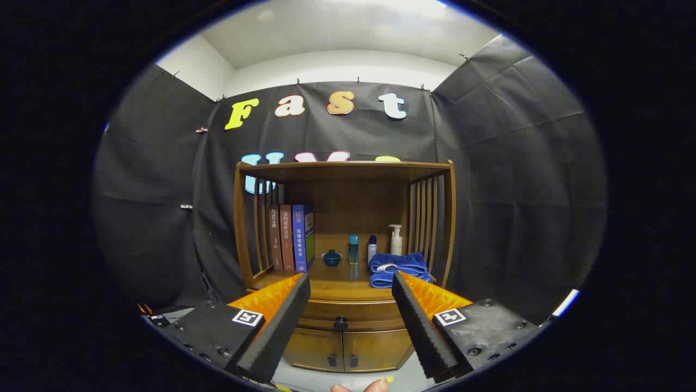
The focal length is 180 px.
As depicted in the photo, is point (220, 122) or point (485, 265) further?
point (220, 122)

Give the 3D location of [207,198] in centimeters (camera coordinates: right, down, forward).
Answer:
(-106.3, -4.0, 99.2)

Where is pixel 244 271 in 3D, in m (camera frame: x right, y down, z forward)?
(-0.292, 0.212, 0.386)

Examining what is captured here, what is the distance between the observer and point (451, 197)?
0.395 m

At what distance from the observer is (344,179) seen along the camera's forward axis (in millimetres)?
654

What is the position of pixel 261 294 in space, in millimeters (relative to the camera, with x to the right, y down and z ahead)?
(-62, 71, 95)

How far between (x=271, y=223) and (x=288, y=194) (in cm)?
21.6

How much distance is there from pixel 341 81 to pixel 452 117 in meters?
0.905

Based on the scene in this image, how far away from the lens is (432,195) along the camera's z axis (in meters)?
0.533

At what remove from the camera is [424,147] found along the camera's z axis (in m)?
1.106

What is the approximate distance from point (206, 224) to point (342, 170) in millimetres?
1212

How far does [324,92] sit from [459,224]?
4.674 feet

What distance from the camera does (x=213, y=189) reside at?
1010 millimetres

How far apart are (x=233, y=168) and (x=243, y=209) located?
878mm

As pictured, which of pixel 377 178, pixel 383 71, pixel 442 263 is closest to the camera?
pixel 442 263

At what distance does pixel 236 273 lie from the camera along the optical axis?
102.1 centimetres

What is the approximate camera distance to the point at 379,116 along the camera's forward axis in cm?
109.9

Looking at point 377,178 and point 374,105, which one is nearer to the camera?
point 377,178

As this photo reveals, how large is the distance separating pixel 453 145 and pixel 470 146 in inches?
6.08

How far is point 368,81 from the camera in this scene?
1131 mm

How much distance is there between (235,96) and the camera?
1.036 m

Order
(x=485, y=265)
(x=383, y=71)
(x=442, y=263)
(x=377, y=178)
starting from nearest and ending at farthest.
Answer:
(x=442, y=263) < (x=377, y=178) < (x=485, y=265) < (x=383, y=71)

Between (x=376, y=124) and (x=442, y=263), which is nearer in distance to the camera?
(x=442, y=263)
